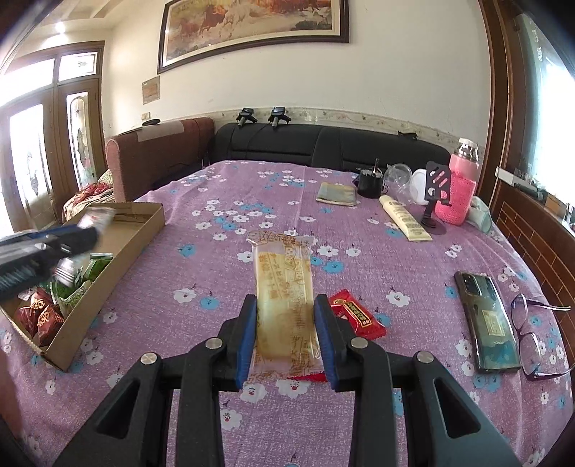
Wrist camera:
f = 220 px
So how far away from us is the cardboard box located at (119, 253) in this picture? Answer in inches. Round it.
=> about 8 inches
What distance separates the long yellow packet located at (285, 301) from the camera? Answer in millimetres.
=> about 121 millimetres
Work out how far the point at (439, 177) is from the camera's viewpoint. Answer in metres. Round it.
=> about 0.34 metres
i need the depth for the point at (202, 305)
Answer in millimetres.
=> about 209 millimetres
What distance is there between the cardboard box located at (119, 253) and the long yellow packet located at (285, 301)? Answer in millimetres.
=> about 229 millimetres
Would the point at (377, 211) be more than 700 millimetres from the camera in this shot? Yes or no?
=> no
